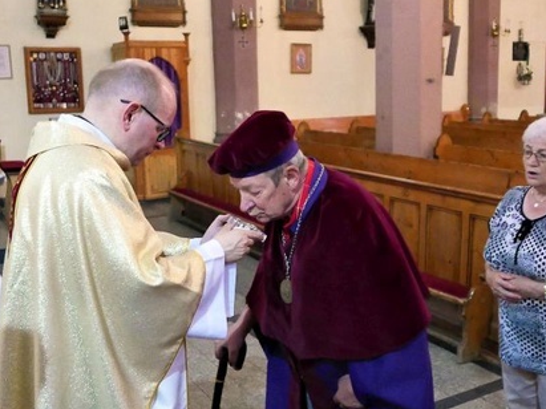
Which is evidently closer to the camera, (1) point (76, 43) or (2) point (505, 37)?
(1) point (76, 43)

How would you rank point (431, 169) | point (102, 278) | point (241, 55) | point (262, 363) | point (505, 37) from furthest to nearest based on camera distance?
point (505, 37) → point (241, 55) → point (431, 169) → point (262, 363) → point (102, 278)

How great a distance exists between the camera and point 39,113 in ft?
36.0

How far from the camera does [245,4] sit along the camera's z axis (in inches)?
431

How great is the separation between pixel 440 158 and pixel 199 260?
501 centimetres

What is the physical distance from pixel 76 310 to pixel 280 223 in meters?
0.70

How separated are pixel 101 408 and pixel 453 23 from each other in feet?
44.5

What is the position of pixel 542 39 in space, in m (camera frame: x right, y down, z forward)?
(6.57, -4.03, 16.12)

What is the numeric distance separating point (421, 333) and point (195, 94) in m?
10.4

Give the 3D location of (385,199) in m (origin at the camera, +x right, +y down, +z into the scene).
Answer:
(0.99, -0.04, 5.93)

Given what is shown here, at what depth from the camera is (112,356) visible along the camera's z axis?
2.10 m

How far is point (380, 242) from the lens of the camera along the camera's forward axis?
2198 mm

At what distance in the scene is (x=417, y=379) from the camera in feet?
7.34

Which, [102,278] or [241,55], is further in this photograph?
[241,55]

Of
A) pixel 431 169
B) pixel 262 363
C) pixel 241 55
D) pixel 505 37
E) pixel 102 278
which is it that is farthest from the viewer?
pixel 505 37

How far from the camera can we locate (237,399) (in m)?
4.37

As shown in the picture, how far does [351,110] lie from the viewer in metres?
14.1

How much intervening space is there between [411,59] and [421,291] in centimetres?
464

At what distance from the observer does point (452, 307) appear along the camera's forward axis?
5.04 meters

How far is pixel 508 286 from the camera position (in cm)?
258

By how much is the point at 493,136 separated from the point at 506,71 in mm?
7839

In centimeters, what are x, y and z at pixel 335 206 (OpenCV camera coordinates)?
(20, 1, 218)

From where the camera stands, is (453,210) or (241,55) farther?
(241,55)
